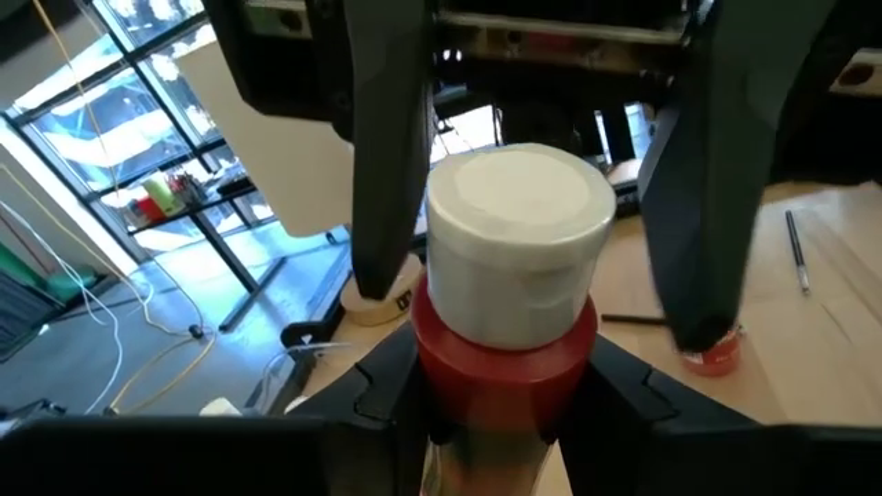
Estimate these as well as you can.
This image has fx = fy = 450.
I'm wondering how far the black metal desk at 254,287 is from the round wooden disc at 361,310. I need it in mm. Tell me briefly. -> ~2632 mm
